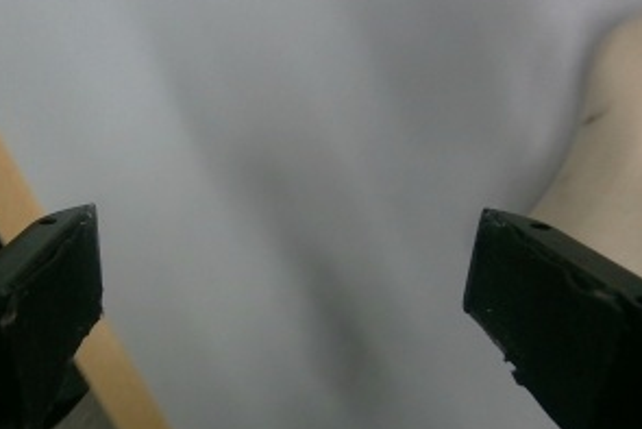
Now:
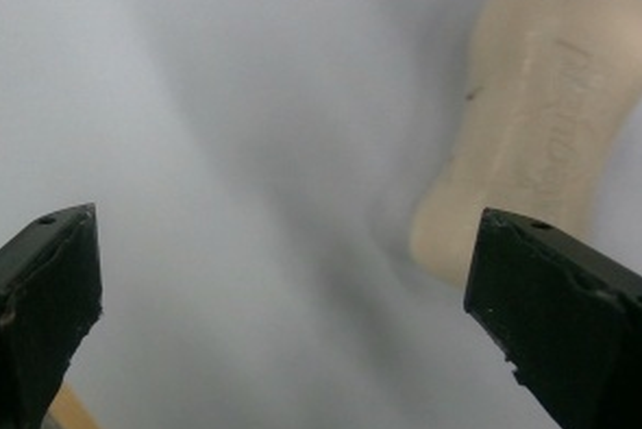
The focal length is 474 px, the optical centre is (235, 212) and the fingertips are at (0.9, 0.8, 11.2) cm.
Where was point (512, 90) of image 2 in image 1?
[640, 115]
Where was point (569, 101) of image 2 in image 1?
out of view
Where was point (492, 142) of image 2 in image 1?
[616, 164]
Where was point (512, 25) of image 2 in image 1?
out of view
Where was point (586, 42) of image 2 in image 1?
out of view
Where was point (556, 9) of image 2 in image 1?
out of view
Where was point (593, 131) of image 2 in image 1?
out of view
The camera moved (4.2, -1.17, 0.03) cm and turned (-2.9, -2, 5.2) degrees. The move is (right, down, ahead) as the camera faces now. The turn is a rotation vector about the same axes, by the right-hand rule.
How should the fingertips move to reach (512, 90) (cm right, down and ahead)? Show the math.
Same point in image 1: (640, 115)
Lens distortion: small
Without the rotation = (640, 115) rotated by (2.9, 2, -5.2) degrees = (663, 47)
Parallax in x = 663 − 512 = 151 px
Pixels from centre = 663 − 235 = 428 px
Depth = (focal length × move right − pixels from centre × move ahead) / parallax = (474 × 4.2 − 428 × 0.03) / 151 = (1990.8 − 12.84) / 151 = 1977.96 / 151 = 13.1 cm
Right of the camera = (x − centre x) × depth / focal length = (512 − 235) × 13.1 / 474 = 7.7 cm
Down from the camera = (y − centre y) × depth / focal length = (90 − 212) × 13.1 / 474 = -3.4 cm
Offset = (right, down, depth) − fingertips = (7.7, -3.4, 13.1) − (0.9, 0.8, 11.2) = (6.8, -4.2, 1.9) cm
Between the fingers? no
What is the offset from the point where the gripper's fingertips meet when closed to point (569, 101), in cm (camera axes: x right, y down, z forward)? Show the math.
Same point in image 1: out of view, so can't triangulate
Estimated depth ≈ 12.4 cm
Right of the camera = (x − centre x) × depth / focal length = (569 − 235) × 12.4 / 474 = 8.7 cm
Down from the camera = (y − centre y) × depth / focal length = (101 − 212) × 12.4 / 474 = -2.9 cm
Offset = (right, down, depth) − fingertips = (8.7, -2.9, 12.4) − (0.9, 0.8, 11.2) = (7.8, -3.7, 1.2) cm
Between the fingers? no
